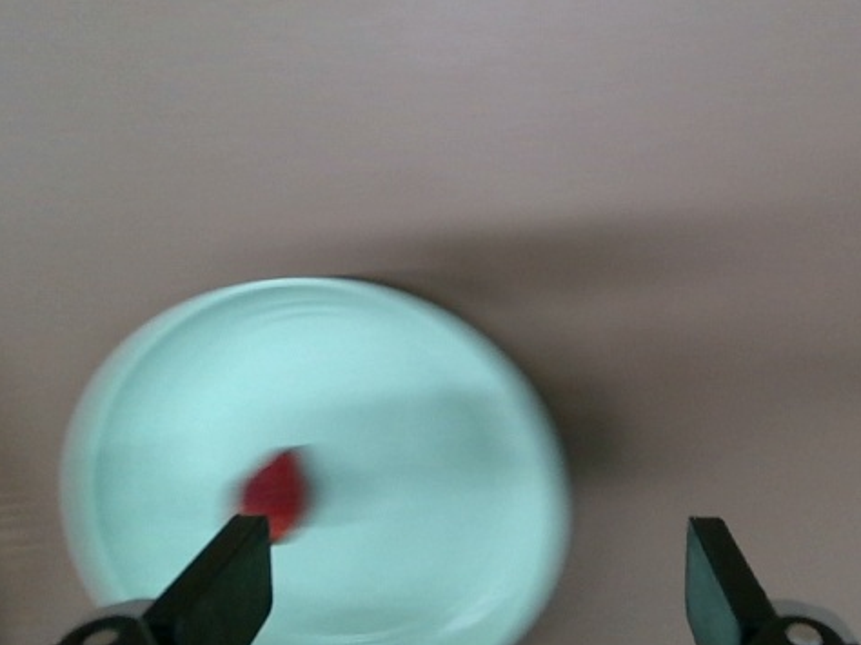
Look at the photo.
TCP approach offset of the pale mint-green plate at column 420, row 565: 14.4cm.
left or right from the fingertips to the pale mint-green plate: Left.
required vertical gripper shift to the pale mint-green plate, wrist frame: Down 8.5cm.
